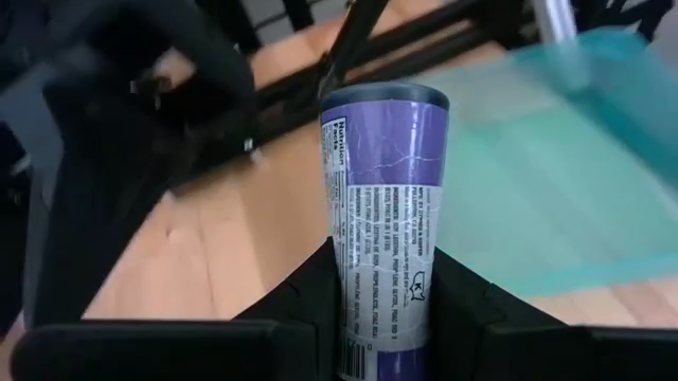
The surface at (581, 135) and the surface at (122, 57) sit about 0.34 m from each other.
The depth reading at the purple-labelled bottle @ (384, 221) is 0.08 m.
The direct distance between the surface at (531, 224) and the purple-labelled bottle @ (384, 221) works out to 0.24 m.
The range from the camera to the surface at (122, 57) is 0.12 m.
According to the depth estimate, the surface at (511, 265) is 0.25 m from the camera.
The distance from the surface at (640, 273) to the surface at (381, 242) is 0.25 m.
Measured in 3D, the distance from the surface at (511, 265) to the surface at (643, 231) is 0.10 m.
